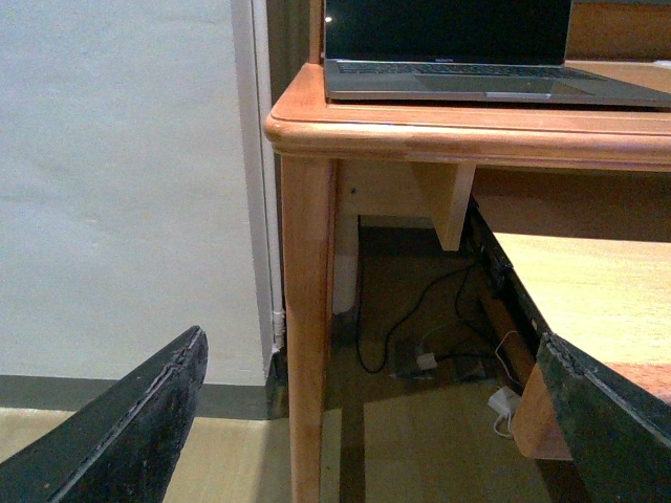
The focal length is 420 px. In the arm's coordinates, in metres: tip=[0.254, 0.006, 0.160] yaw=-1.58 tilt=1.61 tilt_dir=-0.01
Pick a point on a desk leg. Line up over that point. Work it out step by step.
Desk leg: pixel (310, 313)
Spot straight below the gripper: below the picture
Error right in the picture ≈ -0.025 m
Error up in the picture ≈ 0.243 m
Picture right, in the arm's axes = (cos(yaw), sin(yaw)) = (cos(-1.58), sin(-1.58)) = (-0.009, -1.000)
Picture up, in the arm's axes = (-sin(yaw), cos(yaw)) = (1.000, -0.009)
Move = error right × picture right + error up × picture up = -0.025 × (-0.009, -1.000) + 0.243 × (1.000, -0.009) = (0.243, 0.023) m
Target = tip + move = (0.254, 0.006) + (0.243, 0.023) = (0.497, 0.029) m
Distance to move = √(0.243² + 0.023²) = 0.244 m
Already lined up (within 0.02 m)? 0.244 ≥ 0.02, so no
